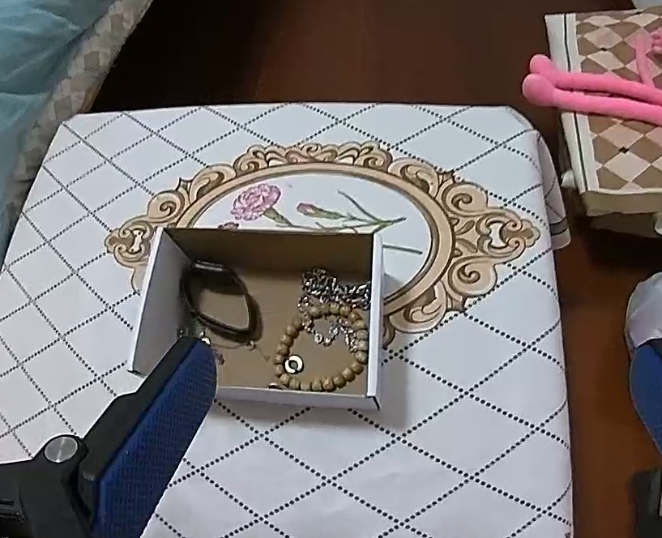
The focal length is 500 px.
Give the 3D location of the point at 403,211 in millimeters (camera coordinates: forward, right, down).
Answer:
(445, 65, -51)

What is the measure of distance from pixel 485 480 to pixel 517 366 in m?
0.095

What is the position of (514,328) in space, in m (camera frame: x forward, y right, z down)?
(0.387, 0.147, 0.051)

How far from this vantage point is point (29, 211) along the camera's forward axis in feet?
1.670

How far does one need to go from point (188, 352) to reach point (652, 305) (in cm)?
80.5

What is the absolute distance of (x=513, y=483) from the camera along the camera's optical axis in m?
0.338

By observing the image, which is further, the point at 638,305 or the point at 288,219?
the point at 638,305

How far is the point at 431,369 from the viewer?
0.384 metres

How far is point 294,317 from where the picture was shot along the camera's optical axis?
41.7 cm

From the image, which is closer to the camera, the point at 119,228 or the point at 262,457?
the point at 262,457

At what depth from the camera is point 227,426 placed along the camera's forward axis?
15.29 inches

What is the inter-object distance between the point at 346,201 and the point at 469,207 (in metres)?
0.113

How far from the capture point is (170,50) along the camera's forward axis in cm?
124.7

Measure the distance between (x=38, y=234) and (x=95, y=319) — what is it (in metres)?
0.140

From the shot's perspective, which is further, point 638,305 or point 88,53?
point 638,305

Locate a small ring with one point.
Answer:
[294,364]

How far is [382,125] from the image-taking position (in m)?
0.487

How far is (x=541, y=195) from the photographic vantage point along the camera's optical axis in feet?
1.421
